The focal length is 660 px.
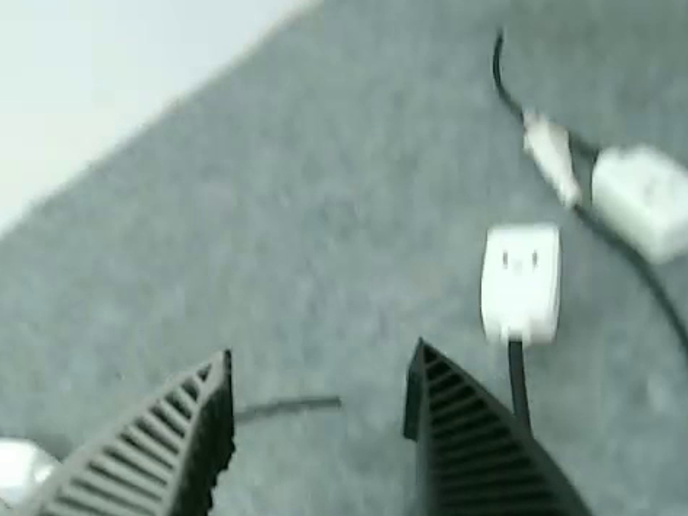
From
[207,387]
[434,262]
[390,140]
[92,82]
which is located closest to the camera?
[207,387]

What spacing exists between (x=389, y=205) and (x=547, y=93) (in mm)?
111

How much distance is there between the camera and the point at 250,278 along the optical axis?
0.35 metres

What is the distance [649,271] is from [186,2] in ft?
1.15

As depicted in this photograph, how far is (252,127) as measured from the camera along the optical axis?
44.2 centimetres

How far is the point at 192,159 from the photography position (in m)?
0.44

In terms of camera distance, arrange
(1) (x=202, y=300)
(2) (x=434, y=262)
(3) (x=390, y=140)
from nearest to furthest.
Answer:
1. (2) (x=434, y=262)
2. (1) (x=202, y=300)
3. (3) (x=390, y=140)

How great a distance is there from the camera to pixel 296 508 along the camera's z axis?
26.4 cm

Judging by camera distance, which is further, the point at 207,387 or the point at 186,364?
the point at 186,364

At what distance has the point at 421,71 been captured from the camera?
424 mm

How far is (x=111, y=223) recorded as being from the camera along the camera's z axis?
1.377 feet

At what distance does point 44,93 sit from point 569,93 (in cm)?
32.4

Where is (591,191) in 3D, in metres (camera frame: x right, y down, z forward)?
(0.118, -0.032, 0.323)

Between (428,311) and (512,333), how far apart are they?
0.148ft

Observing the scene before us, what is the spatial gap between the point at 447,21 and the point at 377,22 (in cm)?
5.3

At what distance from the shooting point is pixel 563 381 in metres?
0.27

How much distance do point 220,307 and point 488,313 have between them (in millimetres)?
142

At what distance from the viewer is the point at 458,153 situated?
0.37 meters

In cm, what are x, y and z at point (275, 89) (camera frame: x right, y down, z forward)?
(-4.9, -12.0, 46.3)

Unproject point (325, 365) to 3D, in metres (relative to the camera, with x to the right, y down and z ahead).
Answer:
(-0.009, 0.050, 0.303)

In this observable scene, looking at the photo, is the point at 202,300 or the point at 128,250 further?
the point at 128,250

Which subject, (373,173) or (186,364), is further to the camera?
(373,173)

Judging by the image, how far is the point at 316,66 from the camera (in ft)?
1.53
